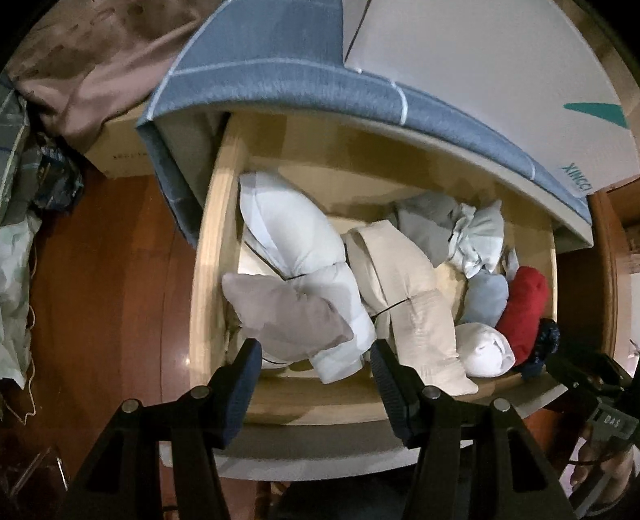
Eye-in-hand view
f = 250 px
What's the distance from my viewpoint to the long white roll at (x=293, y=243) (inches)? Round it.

7

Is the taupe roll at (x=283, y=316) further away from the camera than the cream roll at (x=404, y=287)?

No.

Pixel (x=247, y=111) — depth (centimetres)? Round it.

11

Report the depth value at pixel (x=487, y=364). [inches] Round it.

6

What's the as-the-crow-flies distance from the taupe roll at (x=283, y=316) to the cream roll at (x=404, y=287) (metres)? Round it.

0.10

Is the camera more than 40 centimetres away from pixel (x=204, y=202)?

No.

